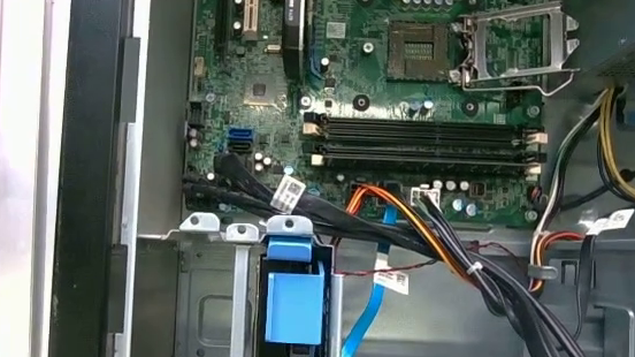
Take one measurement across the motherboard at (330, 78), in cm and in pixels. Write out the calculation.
Real size ≈ 23.2 cm
Edge pixels: (191, 73), (540, 87)
Size in the image = √((540 − 191)² + (87 − 73)²) = 349 px
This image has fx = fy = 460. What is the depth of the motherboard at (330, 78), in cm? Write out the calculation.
Distance = focal length × real size / size in the image = 460 × 23.2 / 349 = 30.6 cm
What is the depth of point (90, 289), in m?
0.158
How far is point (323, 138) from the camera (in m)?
0.306
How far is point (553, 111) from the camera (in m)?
0.321
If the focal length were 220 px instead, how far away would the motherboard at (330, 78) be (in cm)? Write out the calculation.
Distance = focal length × real size / size in the image = 220 × 23.2 / 349 = 14.6 cm
